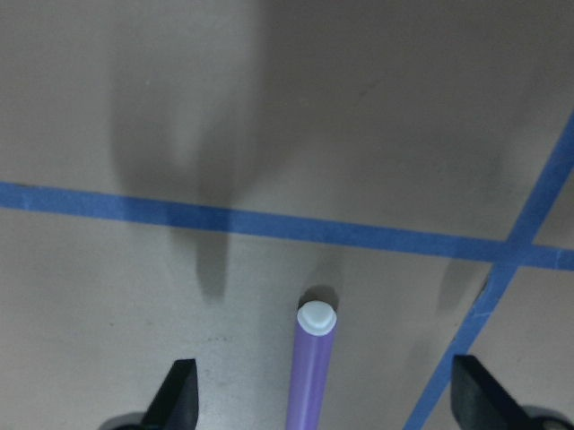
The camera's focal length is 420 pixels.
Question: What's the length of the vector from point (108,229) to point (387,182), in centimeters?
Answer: 10.4 cm

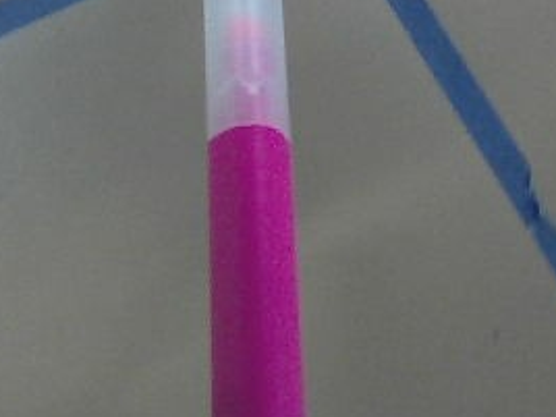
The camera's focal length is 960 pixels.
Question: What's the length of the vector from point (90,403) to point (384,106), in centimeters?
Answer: 11.0 cm

